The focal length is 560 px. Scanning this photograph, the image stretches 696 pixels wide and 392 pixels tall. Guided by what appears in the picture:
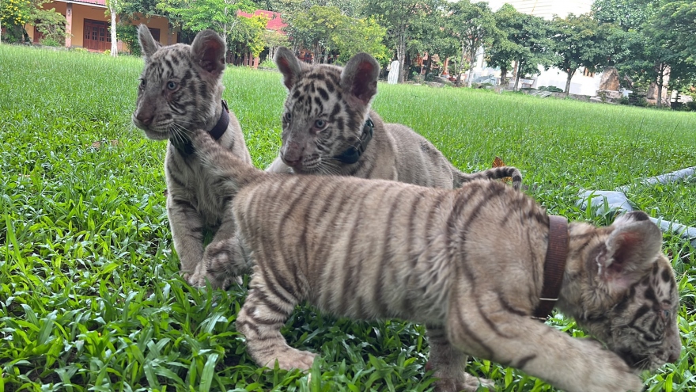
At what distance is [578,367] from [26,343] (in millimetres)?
2404

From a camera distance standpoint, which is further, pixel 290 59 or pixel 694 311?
pixel 290 59

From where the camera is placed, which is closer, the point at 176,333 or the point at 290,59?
the point at 176,333

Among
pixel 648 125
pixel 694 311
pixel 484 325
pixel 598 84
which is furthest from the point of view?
pixel 598 84

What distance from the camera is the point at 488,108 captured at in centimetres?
1623

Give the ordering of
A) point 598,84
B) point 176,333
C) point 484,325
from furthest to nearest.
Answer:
point 598,84, point 176,333, point 484,325

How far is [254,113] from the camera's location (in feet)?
31.3

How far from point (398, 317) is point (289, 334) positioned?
63 centimetres

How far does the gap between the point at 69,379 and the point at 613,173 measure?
631 centimetres

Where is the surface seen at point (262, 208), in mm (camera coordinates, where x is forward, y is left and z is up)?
(3025, 461, -69)

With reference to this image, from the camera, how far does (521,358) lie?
2.23 metres

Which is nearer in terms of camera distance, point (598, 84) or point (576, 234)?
point (576, 234)

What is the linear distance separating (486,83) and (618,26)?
1155 centimetres

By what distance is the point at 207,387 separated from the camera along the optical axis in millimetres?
2334

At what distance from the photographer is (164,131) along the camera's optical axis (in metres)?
3.99

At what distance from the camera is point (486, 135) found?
955 centimetres

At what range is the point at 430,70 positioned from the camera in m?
45.4

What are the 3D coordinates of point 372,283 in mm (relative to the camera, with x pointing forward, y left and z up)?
(2703, -121, -422)

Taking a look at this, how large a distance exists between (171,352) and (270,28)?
1548 inches

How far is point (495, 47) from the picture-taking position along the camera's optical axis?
145 feet

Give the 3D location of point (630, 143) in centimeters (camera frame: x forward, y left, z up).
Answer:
(998, -506, 93)

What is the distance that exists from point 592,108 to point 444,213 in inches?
959

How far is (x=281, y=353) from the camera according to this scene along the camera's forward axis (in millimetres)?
2691
